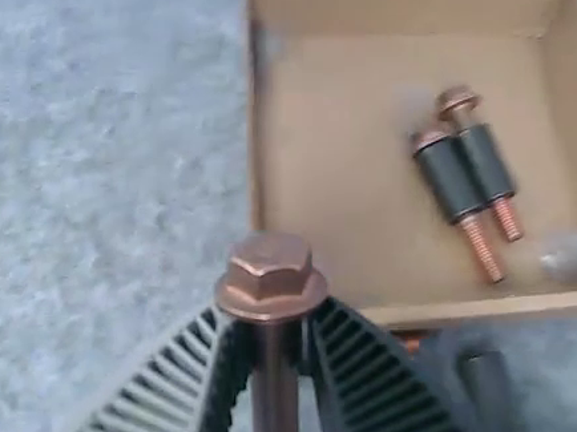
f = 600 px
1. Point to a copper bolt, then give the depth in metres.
[273, 290], 0.107 m
